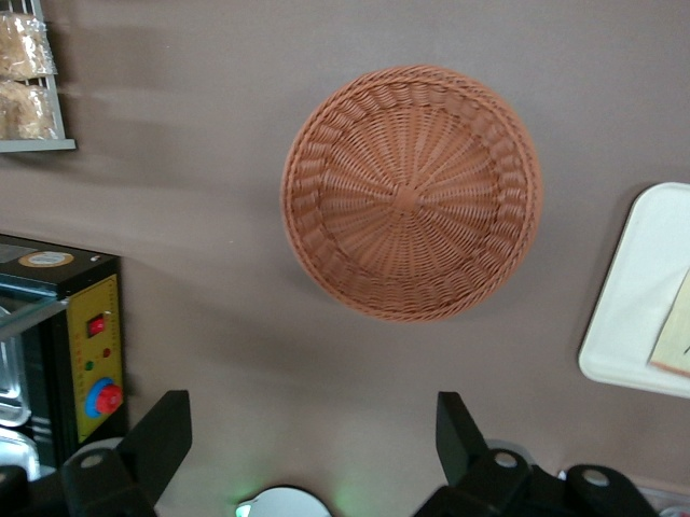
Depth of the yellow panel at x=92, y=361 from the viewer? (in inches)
Relative to the camera, the yellow panel at x=92, y=361 sits at a depth of 22.7in.

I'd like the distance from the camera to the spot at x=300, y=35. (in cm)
The spot at x=300, y=35 appears at a camera distance of 48.7cm.

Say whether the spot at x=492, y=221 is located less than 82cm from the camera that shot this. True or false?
true

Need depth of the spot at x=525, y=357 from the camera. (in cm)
The estimated depth of the spot at x=525, y=357 from the camera is 57.3cm.

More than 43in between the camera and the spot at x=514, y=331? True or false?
false

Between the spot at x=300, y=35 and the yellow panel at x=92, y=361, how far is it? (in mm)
From the yellow panel at x=92, y=361 to the spot at x=300, y=35 it is 511mm.

